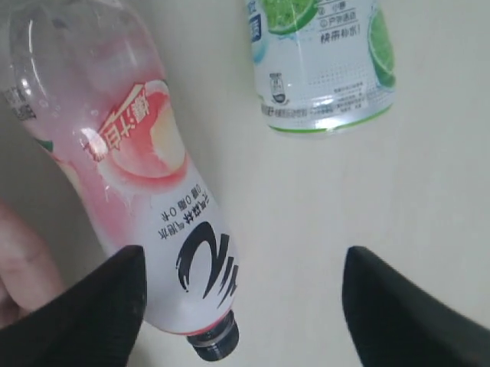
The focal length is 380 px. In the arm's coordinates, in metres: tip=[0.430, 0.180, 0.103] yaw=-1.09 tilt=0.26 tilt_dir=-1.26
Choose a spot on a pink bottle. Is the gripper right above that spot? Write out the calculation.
Pink bottle: pixel (146, 183)
Going straight down, the gripper lands at: (193, 145)
Error right in the picture ~ -0.029 m
Error up in the picture ~ 0.006 m (measured in the arm's xy plane; from this camera angle, the point appears below the landing spot)
Picture right, in the arm's axes = (cos(yaw), sin(yaw)) = (cos(-1.09), sin(-1.09)) = (0.462, -0.887)
Picture up, in the arm's axes = (-sin(yaw), cos(yaw)) = (0.887, 0.462)
Move = error right * picture right + error up * picture up = -0.029 * (0.462, -0.887) + 0.006 * (0.887, 0.462) = (-0.008, 0.028) m
Target = tip + move = (0.430, 0.180) + (-0.008, 0.028) = (0.422, 0.208) m
Length of the move = sqrt((-0.008)**2 + 0.028**2) = 0.029 m
Lined up (within 0.02 m)? 0.029 >= 0.02, so no
